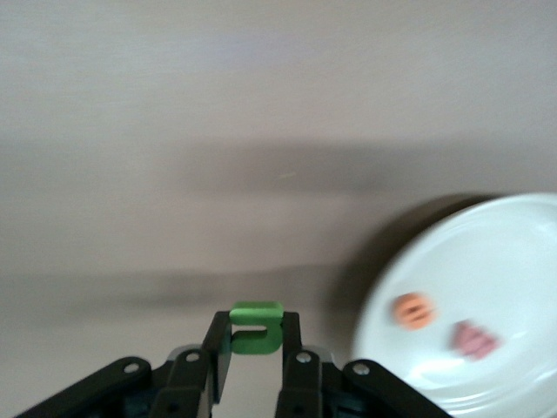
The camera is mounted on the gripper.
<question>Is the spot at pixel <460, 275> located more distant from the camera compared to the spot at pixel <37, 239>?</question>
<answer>yes</answer>
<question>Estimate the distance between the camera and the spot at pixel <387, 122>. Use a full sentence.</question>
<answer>The spot at pixel <387, 122> appears at a camera distance of 205 millimeters.</answer>
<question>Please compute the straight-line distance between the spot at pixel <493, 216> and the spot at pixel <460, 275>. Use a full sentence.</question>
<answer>The real-world distance between the spot at pixel <493, 216> and the spot at pixel <460, 275> is approximately 47 millimeters.</answer>
